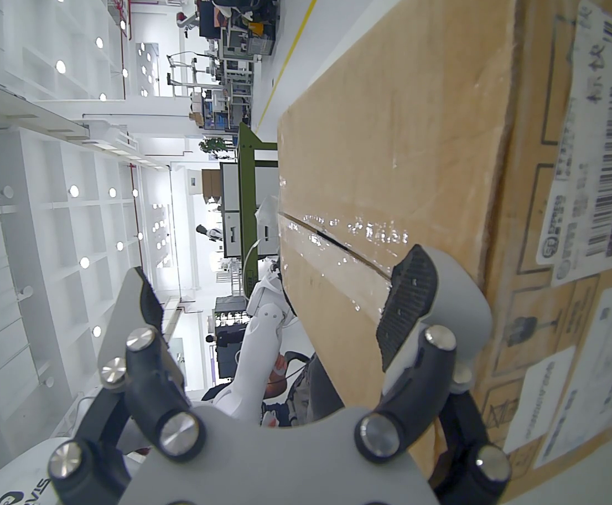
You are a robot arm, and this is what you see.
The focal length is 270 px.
Tell me the distance from the viewpoint to the spot at pixel (x=304, y=8). Answer in m.
Answer:
2.29
ok so the spot at pixel (x=175, y=232) and the spot at pixel (x=177, y=119), which one is further away from the camera in this shot
Answer:
spot at pixel (x=175, y=232)
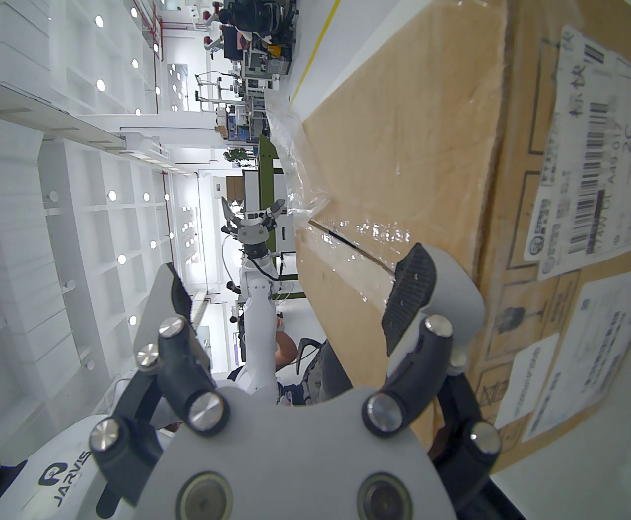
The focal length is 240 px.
Tell me the distance from the viewpoint to the spot at pixel (x=515, y=113). Answer in m.
Answer:
0.06
ok so the spot at pixel (x=523, y=299) and the spot at pixel (x=192, y=254), which one is further away from the camera in this shot
Answer:
spot at pixel (x=192, y=254)
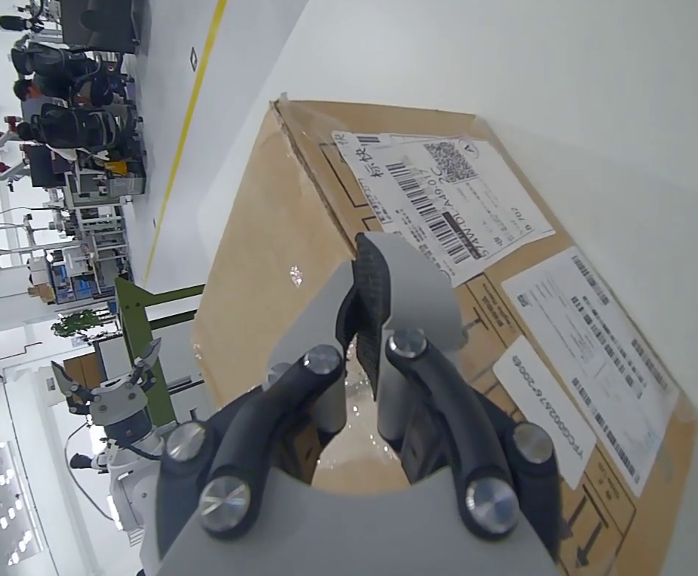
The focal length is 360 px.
Tell me the distance from the viewpoint to the spot at pixel (x=579, y=85). Answer in m.
Answer:
0.18
ok so the spot at pixel (x=618, y=466) and the spot at pixel (x=608, y=114), which one is further away from the camera in this shot
Answer:
spot at pixel (x=608, y=114)
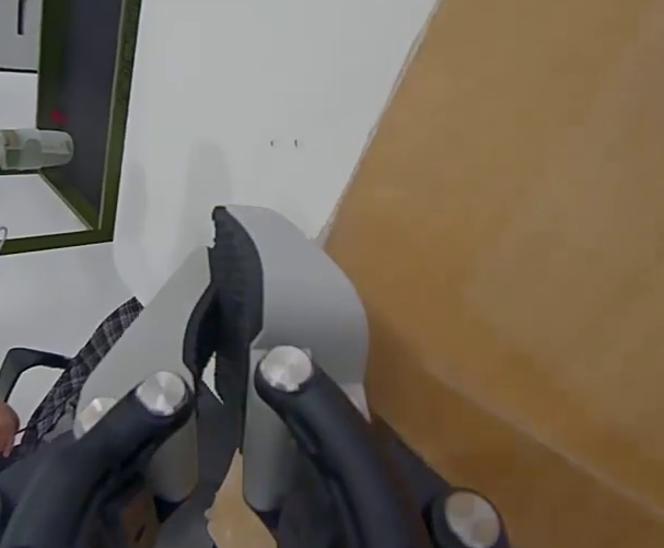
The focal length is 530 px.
Tell me the distance from the viewpoint to the spot at pixel (x=629, y=313). Answer in m.
Answer:
0.08
ok so the spot at pixel (x=485, y=236) and the spot at pixel (x=211, y=33), which one is further away from the camera in this shot
Answer:
spot at pixel (x=211, y=33)
